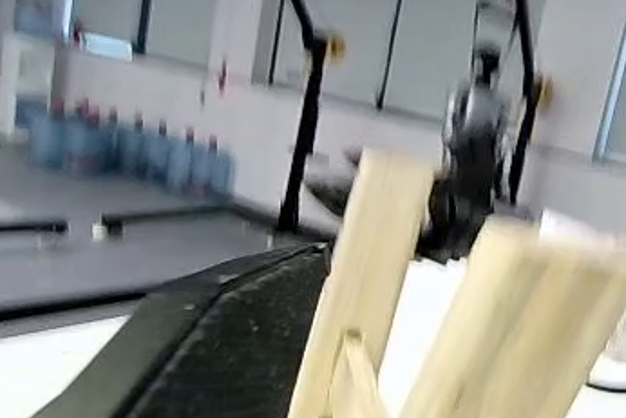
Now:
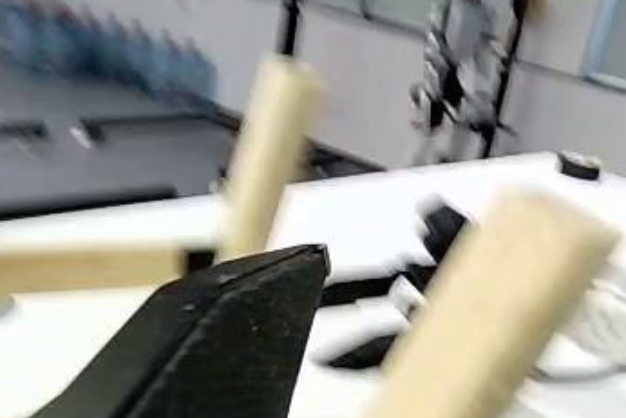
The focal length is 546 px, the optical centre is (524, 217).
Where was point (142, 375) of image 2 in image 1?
on the gripper
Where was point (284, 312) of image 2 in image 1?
on the gripper
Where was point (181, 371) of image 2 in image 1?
on the gripper
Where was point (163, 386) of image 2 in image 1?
on the gripper
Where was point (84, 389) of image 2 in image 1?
on the gripper
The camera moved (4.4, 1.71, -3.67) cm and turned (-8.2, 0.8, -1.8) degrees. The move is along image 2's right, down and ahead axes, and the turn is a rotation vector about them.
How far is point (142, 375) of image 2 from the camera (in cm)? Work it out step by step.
Same point in image 1: it moves with the camera, so can't triangulate
Depth by eye ≈ 5.7 cm
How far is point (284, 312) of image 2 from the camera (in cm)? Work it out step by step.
Same point in image 1: it moves with the camera, so can't triangulate
Depth by eye ≈ 8.4 cm
